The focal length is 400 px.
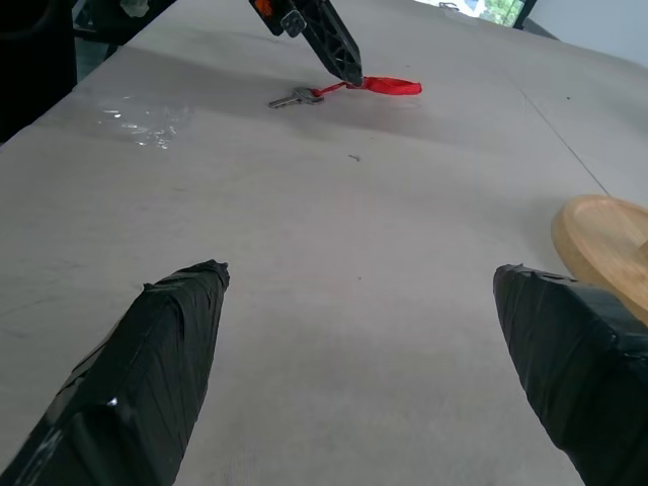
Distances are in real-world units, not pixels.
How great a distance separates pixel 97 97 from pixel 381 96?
21.1cm

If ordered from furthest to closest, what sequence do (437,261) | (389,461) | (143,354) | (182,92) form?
(182,92)
(437,261)
(389,461)
(143,354)

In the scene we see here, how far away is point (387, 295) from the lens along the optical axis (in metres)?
0.182

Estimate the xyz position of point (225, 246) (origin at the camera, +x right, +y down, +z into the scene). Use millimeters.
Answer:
(-42, 2, 181)

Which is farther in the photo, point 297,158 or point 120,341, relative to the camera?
point 297,158

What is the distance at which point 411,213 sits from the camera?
9.12 inches

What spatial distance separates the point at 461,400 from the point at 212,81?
261mm

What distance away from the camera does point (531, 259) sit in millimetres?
227

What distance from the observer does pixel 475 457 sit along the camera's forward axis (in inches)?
5.37

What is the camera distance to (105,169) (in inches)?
7.86

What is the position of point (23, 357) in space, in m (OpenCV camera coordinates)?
(-0.094, 0.037, 0.125)

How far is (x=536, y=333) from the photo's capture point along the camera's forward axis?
0.266 feet

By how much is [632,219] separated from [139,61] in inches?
14.27

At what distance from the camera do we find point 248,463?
4.67 inches

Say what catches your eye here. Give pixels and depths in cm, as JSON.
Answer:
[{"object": "key", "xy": [294, 99], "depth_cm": 29.5}]

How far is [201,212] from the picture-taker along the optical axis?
193 millimetres

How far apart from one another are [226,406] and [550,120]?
1.358 feet

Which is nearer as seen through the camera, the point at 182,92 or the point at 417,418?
the point at 417,418
